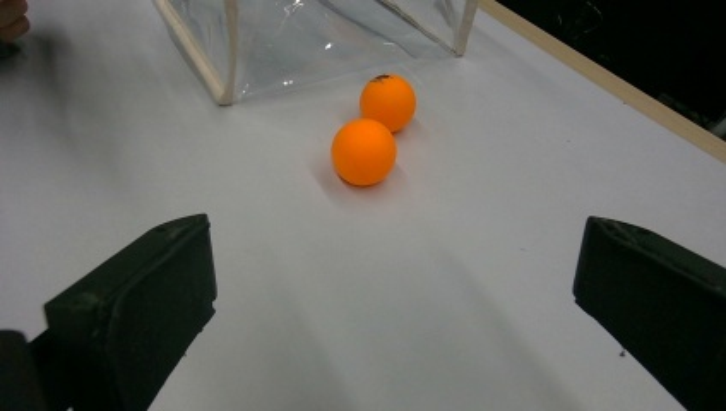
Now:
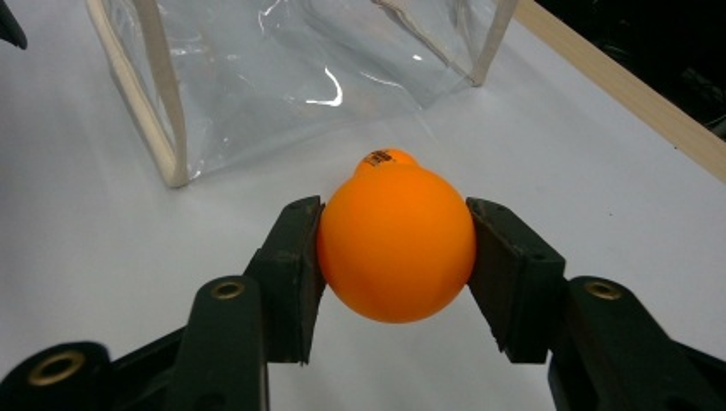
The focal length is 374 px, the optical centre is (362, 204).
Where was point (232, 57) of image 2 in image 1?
[263, 29]
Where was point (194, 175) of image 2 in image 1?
[238, 96]
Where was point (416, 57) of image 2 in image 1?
[410, 36]
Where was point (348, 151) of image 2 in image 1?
[356, 91]
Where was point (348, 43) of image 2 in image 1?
[354, 25]
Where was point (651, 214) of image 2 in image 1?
[602, 143]
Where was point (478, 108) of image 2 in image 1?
[460, 70]
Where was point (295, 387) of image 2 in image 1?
[319, 227]
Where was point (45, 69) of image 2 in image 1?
[121, 32]
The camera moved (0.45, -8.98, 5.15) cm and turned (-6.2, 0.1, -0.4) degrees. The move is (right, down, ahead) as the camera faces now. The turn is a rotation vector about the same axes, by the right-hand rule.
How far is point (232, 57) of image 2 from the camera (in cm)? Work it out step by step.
Same point in image 1: (263, 29)
Lens distortion: small
Without the rotation = (263, 29) rotated by (6.2, -0.1, 0.4) degrees = (258, -24)
Disparity in y = -24 - 57 = -81 px
Pixels from centre = -24 - 204 = -228 px
Depth = (focal length · move down - pixels from centre · move ahead) / disparity = (374 · (-8.98) - (-228) · 5.15) / (-81) = (-3358.52 - (-1174.2)) / (-81) = -2184.32 / (-81) = 27.0 cm
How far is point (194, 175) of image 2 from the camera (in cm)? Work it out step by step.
Same point in image 1: (238, 96)
Lens distortion: small
Without the rotation = (238, 96) rotated by (6.2, -0.1, 0.4) degrees = (233, 50)
Disparity in y = 50 - 175 = -125 px
Pixels from centre = 50 - 204 = -154 px
Depth = (focal length · move down - pixels from centre · move ahead) / disparity = (374 · (-8.98) - (-154) · 5.15) / (-125) = (-3358.52 - (-793.1)) / (-125) = -2565.42 / (-125) = 20.5 cm
